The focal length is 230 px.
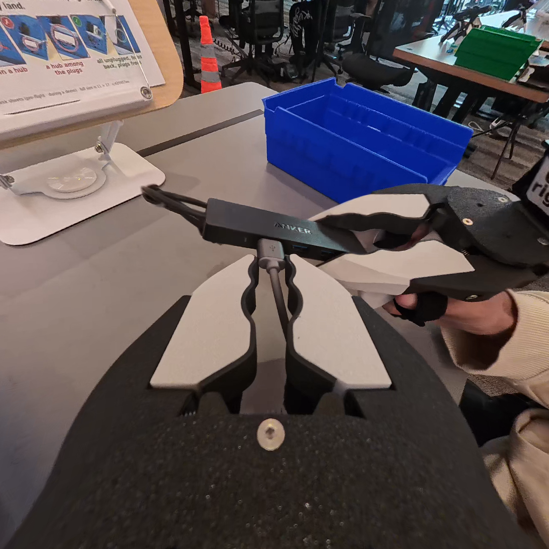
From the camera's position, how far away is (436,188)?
17.8 cm

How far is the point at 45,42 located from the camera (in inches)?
8.61

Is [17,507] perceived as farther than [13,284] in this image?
No

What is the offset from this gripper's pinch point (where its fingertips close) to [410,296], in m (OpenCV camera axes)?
(0.092, 0.025, 0.011)

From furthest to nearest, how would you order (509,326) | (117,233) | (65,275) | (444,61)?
(444,61), (117,233), (65,275), (509,326)

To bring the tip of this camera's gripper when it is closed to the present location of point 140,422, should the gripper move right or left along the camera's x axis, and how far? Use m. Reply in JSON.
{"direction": "left", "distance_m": 0.031}

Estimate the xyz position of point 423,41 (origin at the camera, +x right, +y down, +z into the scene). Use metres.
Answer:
(0.914, -1.431, 1.417)

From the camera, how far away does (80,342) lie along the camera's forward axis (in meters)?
0.23

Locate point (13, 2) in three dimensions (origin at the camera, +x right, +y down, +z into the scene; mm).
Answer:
(-228, -238, 202)

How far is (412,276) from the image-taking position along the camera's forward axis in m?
0.14

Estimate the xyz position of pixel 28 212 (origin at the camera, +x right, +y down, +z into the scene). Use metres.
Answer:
(-0.334, -0.084, 0.313)

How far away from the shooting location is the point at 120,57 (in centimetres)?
25.9

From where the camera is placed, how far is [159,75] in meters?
0.29

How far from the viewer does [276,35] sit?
2.54 meters

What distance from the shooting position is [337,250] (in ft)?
0.49

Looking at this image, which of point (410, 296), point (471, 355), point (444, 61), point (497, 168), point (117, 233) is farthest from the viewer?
point (497, 168)

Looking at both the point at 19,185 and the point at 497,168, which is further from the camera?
the point at 497,168

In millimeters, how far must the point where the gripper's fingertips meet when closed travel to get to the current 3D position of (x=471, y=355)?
243

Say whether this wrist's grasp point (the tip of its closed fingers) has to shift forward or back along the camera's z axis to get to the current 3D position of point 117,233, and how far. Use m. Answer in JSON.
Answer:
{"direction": "forward", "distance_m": 0.169}

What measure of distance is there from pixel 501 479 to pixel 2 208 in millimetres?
731

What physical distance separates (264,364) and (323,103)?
1.712 feet

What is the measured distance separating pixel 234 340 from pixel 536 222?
0.689 ft

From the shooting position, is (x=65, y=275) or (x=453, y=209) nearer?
(x=453, y=209)

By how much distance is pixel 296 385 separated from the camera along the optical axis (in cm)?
7.5

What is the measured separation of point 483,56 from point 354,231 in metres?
1.61

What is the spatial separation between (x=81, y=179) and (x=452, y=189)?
0.47 meters

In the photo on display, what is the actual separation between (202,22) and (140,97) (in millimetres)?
1609
